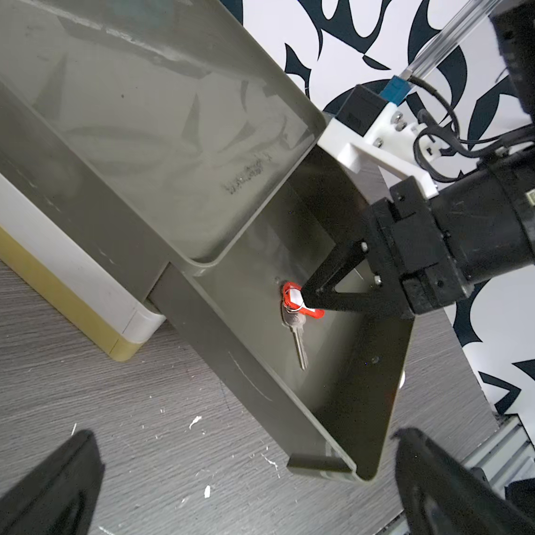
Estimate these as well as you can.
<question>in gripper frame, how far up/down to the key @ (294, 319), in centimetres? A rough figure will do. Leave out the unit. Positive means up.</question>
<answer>-6</answer>
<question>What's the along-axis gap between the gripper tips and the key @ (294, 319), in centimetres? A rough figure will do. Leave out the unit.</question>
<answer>15</answer>
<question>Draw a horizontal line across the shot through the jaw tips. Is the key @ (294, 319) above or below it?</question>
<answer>Above</answer>
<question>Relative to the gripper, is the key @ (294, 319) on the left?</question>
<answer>No</answer>
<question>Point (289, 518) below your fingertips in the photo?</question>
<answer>Yes</answer>
